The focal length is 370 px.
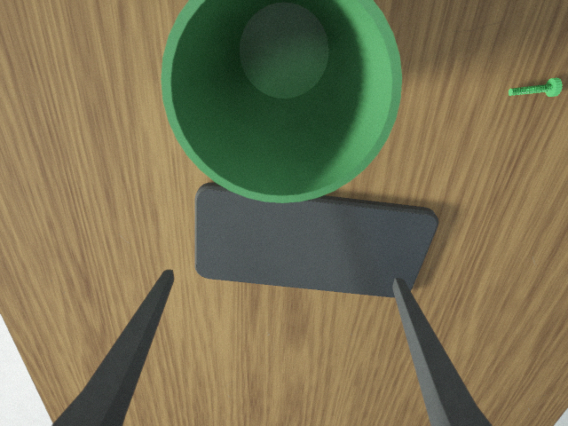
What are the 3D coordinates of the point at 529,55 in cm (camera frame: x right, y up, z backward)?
(13.0, 8.4, -19.9)

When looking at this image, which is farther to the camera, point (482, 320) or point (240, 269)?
point (482, 320)

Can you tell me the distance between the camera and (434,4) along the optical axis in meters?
0.187

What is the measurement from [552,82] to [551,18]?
0.032 metres

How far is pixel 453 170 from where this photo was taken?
0.234 meters

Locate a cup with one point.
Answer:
(281, 92)

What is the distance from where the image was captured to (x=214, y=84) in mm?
157

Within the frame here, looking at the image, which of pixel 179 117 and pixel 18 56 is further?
pixel 18 56

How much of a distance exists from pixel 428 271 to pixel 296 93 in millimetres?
163

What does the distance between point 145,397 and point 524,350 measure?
0.348m

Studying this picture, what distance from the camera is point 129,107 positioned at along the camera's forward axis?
21.5 centimetres

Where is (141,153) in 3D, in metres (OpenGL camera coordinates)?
(-0.088, 0.036, -0.230)

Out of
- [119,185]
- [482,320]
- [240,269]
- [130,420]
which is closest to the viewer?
[119,185]

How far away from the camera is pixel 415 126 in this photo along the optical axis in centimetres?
21.9

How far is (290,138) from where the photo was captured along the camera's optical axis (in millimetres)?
171

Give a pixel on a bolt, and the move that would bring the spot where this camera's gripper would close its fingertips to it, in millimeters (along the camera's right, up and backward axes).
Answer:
[547,88], offset (141, 91, -63)

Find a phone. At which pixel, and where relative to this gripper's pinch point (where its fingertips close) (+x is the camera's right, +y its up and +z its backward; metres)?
[311,241], offset (0.019, 0.004, -0.116)

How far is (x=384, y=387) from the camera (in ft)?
1.152

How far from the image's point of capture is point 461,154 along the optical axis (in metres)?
0.228

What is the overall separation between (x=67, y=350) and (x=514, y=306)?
375mm
